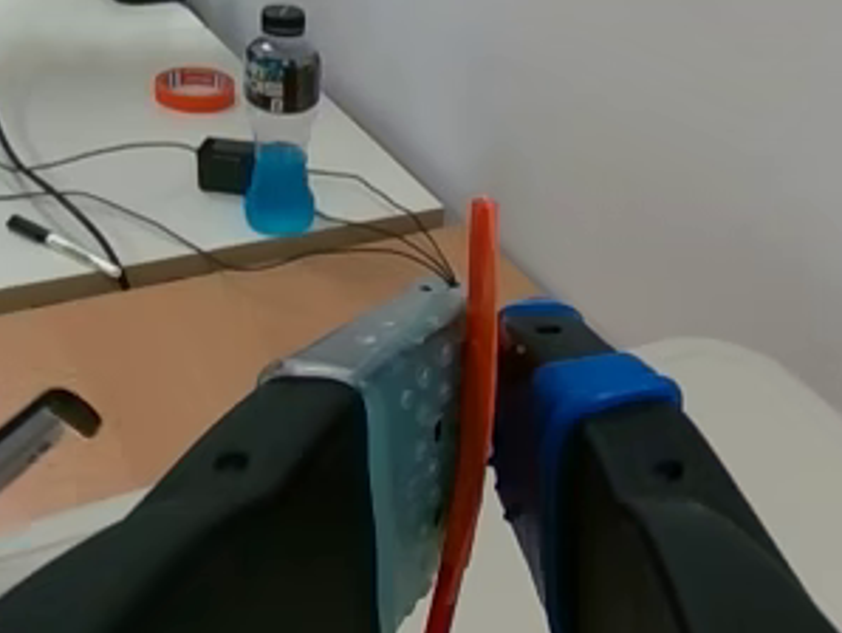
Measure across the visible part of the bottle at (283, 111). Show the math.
Actual size: about 22.4 cm
Opposite edges: (283, 7), (283, 233)
Size in the image = 233 - 7 = 226 px
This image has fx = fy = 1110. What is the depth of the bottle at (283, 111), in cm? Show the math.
Depth = focal length * actual size / size in the image = 1110 * 22.4 / 226 = 110.0 cm
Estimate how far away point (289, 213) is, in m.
1.10
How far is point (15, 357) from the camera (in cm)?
90.2
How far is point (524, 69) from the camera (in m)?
1.05
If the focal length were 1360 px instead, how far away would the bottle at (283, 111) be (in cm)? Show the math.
Depth = focal length * actual size / size in the image = 1360 * 22.4 / 226 = 134.8 cm
